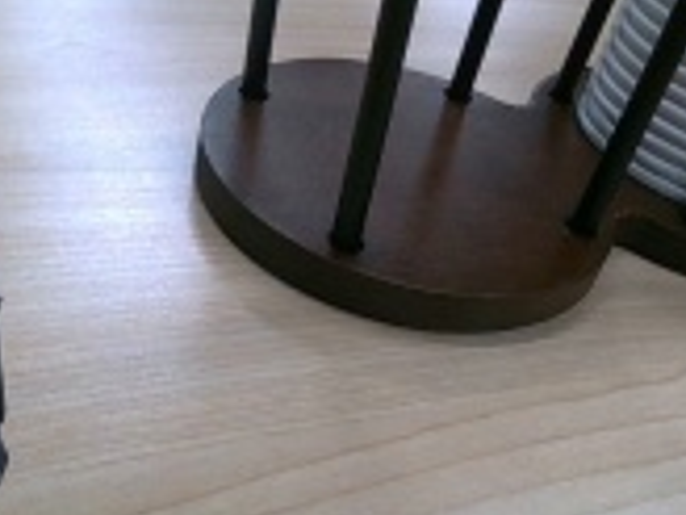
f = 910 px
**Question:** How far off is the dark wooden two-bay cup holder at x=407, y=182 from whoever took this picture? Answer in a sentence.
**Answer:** The depth is 0.226 m.

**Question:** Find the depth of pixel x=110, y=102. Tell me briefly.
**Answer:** Somewhere near 0.246 m.

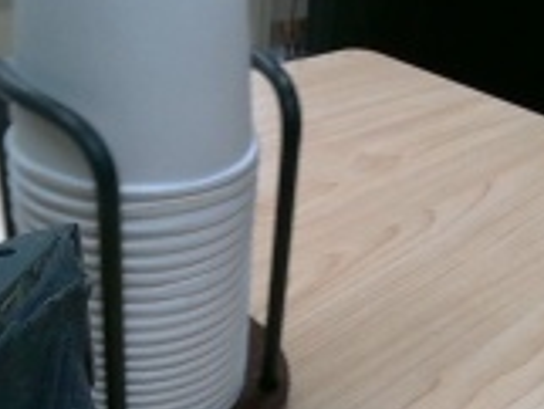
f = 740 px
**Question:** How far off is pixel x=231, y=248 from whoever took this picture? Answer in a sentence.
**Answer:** The depth is 0.227 m.

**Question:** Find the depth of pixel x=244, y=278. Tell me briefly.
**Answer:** Somewhere near 0.245 m.

